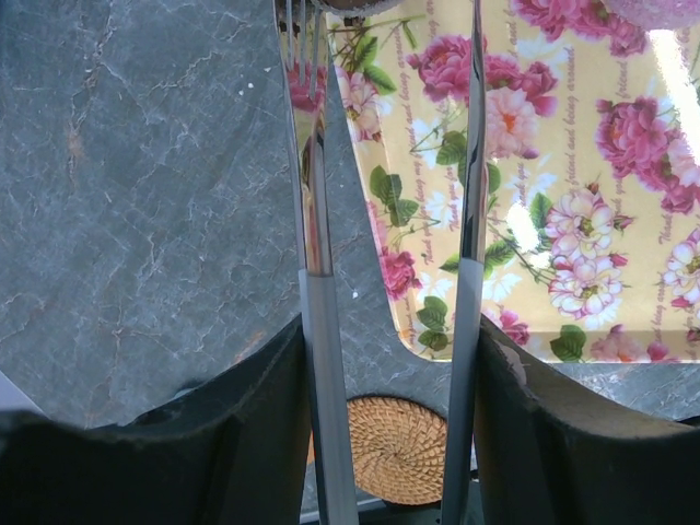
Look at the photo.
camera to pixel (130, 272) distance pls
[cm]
approximately 35.2cm
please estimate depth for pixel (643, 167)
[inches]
approximately 8.0in
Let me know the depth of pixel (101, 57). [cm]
approximately 27.7cm
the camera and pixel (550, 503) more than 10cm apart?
no
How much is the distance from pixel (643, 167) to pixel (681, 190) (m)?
approximately 0.021m
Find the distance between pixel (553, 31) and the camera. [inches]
approximately 7.5in
